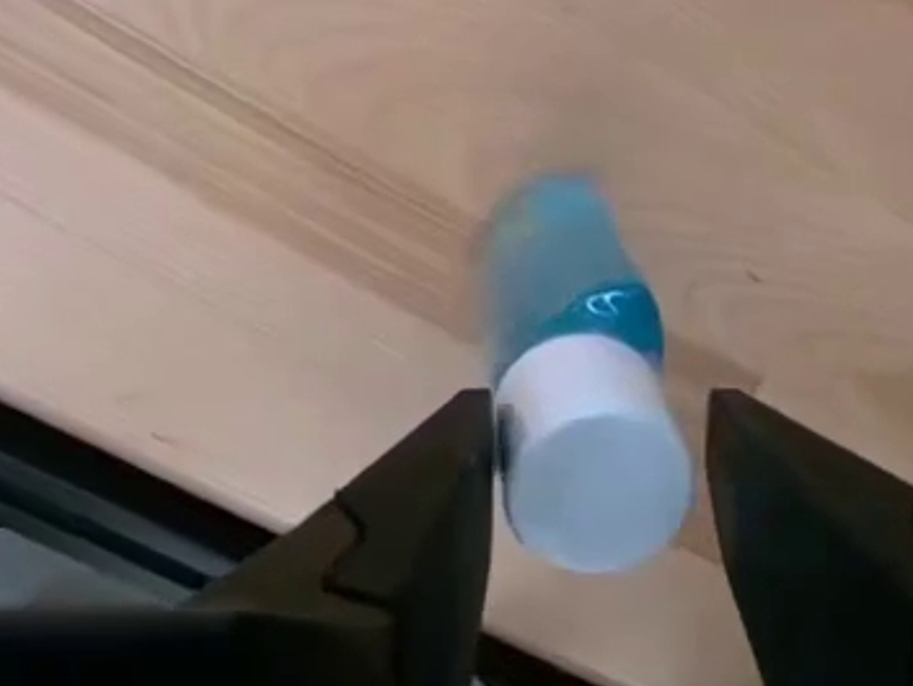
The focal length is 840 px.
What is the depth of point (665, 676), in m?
0.219
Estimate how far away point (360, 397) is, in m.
0.192
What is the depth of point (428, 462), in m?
0.082
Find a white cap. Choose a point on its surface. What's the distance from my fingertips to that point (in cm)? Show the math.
Where the fingertips would meet: pixel (613, 428), depth ≈ 10.9 cm
White cap: pixel (596, 459), depth ≈ 9.2 cm
Ahead = object depth − fingertip depth = 9.2 − 10.9 = -1.7 cm
Right of the fingertips ≈ -0.3 cm
Down from the fingertips ≈ 0.1 cm
Total distance = √(ahead² + right² + down²) = √((-1.7)² + (-0.3)² + 0.1²) = 1.7 cm
